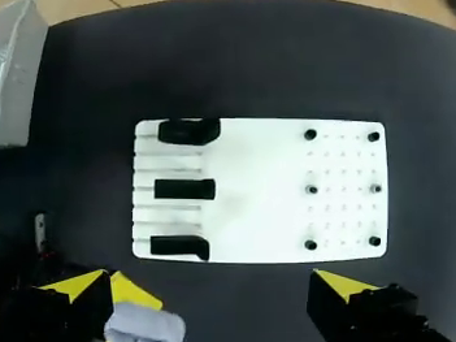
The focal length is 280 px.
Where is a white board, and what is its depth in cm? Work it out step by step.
Location: (263, 219)
Edges: (260, 118), (260, 263)
Size in pixels = 263 - 118 = 145 px
Physical size ≈ 15.8 cm
Depth = focal length × physical size / size in pixels = 280 × 15.8 / 145 = 30.5 cm
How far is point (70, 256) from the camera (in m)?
0.32
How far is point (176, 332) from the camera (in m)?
0.14
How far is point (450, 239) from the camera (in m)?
0.27
